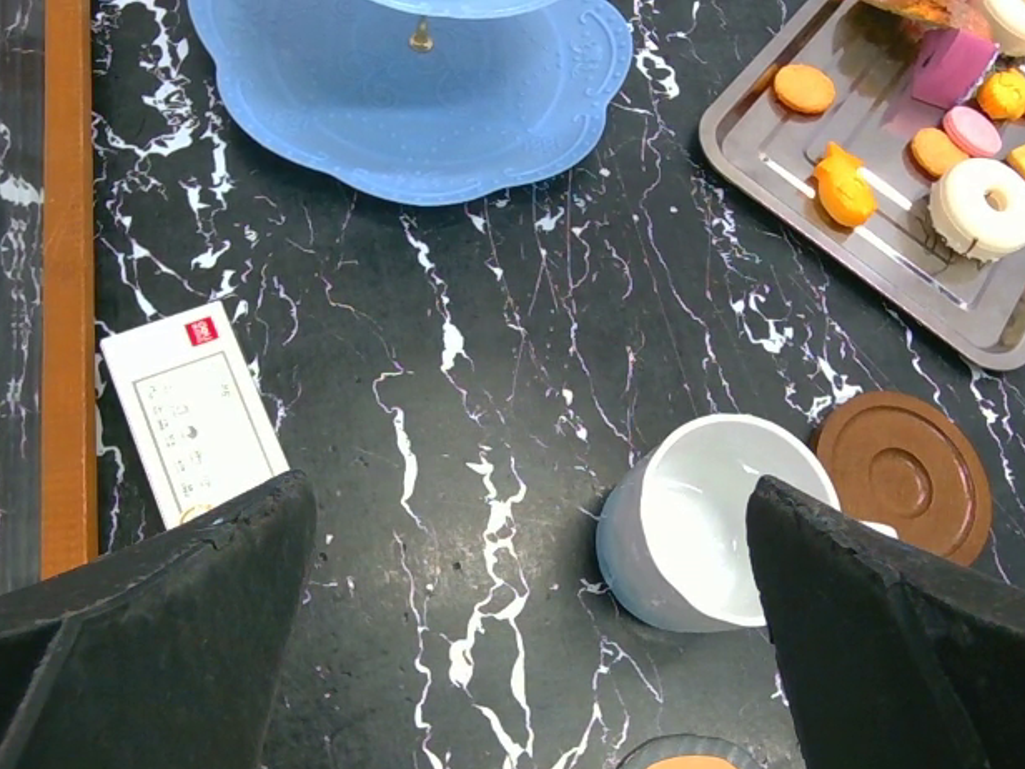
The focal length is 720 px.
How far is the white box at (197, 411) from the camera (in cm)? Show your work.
Real span ≈ 5.5 cm
Opposite edges: (132, 435), (257, 389)
Span in pixels = √((257 - 132)² + (435 - 389)²) = 133 px
Distance = focal length × real span / span in pixels = 720 × 5.5 / 133 = 29.8 cm
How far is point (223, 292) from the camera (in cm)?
37.6
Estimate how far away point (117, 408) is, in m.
0.342
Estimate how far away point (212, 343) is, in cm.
32.9
